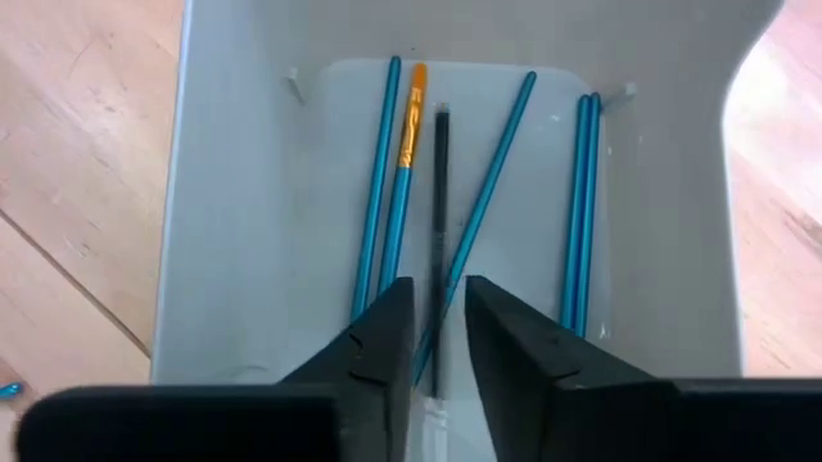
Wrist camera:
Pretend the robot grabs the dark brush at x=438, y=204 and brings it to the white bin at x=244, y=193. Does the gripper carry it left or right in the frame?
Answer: Left.
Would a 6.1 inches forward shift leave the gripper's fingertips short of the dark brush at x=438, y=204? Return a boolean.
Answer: False
